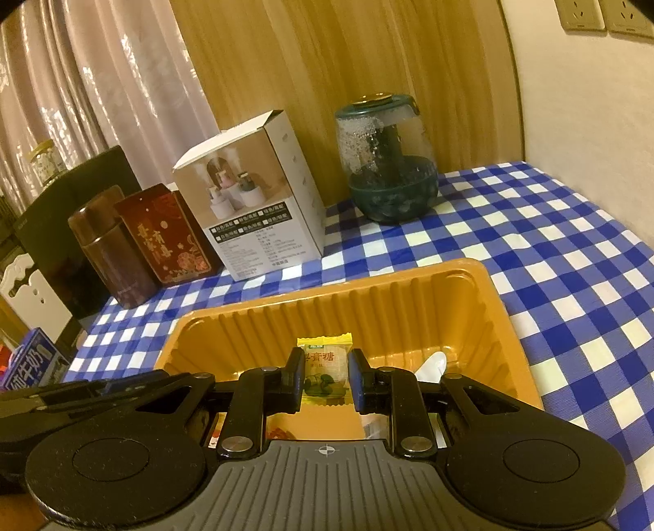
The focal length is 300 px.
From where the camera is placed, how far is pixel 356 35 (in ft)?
1.090

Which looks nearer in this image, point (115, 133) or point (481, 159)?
point (481, 159)

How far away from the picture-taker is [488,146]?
44.0 centimetres

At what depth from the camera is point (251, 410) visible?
0.069m

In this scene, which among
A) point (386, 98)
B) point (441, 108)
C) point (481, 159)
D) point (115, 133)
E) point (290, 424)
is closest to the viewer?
point (290, 424)

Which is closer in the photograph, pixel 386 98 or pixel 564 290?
pixel 564 290

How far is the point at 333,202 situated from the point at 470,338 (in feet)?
1.163

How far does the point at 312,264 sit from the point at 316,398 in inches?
10.51

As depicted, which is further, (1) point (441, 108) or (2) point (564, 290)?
(1) point (441, 108)

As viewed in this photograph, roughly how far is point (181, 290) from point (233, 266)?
0.114 metres

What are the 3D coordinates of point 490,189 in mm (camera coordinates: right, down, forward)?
(246, -141, 400)

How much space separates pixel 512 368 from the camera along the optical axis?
0.446 ft

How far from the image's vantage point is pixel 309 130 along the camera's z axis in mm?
419

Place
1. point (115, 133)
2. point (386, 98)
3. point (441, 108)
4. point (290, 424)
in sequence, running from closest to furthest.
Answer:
point (290, 424), point (386, 98), point (441, 108), point (115, 133)

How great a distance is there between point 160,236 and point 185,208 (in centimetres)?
6.1

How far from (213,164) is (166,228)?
5.71 inches

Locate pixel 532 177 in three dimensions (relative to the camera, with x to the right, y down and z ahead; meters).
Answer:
(0.333, -0.170, 0.392)

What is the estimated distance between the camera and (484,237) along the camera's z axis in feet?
1.059

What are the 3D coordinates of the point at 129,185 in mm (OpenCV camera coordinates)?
(-573, -282, 724)

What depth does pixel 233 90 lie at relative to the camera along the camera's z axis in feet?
1.222

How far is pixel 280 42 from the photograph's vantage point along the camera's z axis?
334 mm

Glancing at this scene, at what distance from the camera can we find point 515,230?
31.3cm

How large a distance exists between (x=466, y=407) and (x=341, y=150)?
0.366 metres
